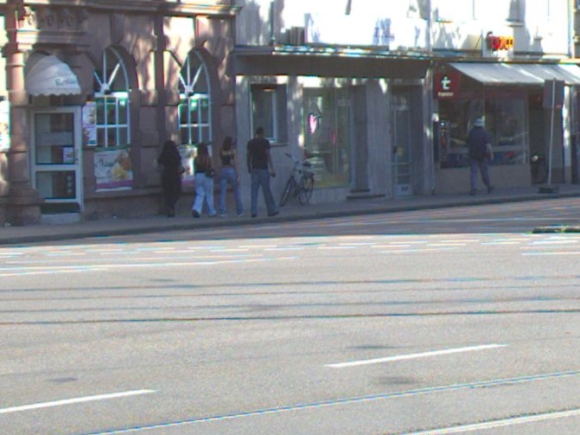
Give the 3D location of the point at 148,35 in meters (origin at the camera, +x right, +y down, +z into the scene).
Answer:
(-2.92, -3.71, 61.21)

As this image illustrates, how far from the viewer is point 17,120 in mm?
56682

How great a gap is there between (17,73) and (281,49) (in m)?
10.2

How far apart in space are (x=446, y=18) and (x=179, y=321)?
168 ft

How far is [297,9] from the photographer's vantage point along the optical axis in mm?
66987

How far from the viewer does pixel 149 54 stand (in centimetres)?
6194

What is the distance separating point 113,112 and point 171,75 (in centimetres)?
288

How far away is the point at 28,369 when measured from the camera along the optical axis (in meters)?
17.5

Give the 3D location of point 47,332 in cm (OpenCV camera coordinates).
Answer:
(-170, 80, 2089)

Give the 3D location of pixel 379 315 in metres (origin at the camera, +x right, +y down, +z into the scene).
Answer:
(0.66, 0.72, 22.04)

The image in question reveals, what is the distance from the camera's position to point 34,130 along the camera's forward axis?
57.1m

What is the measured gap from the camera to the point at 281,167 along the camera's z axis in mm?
61954

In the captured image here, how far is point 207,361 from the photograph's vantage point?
704 inches

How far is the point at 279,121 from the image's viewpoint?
218 ft

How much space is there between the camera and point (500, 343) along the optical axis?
18401 mm
